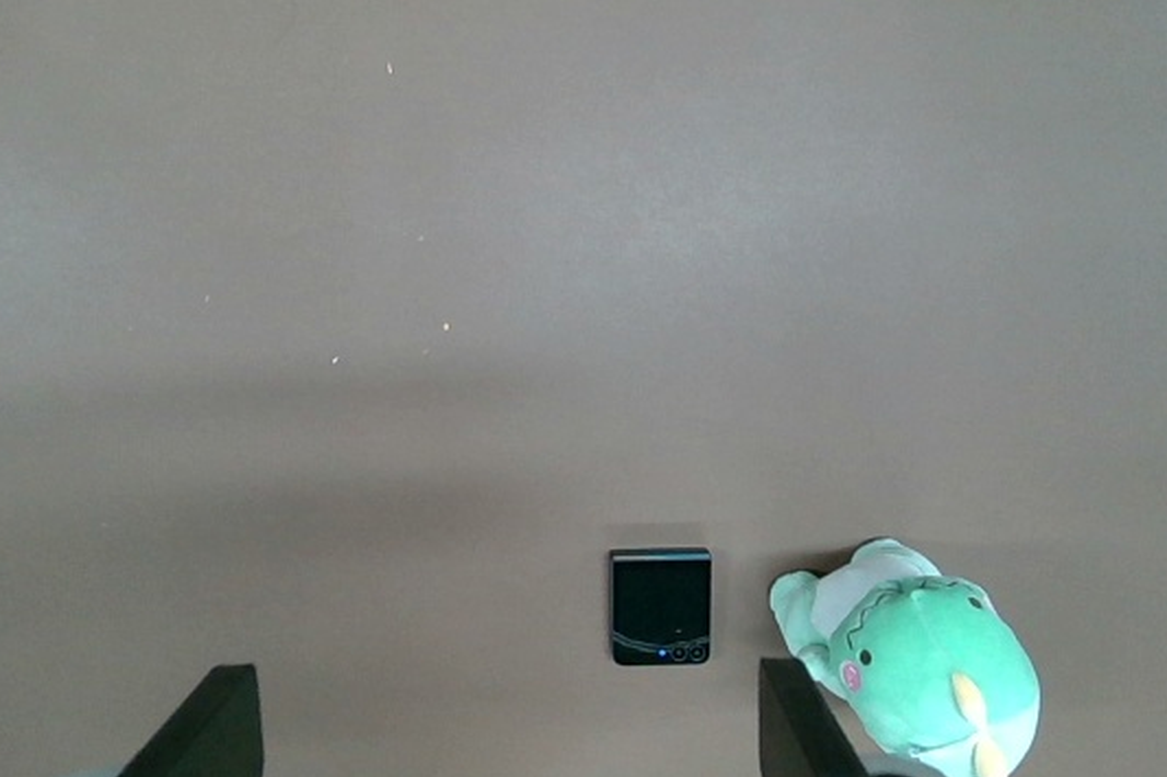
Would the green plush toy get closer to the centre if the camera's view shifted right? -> yes
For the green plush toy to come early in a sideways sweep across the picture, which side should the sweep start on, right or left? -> right
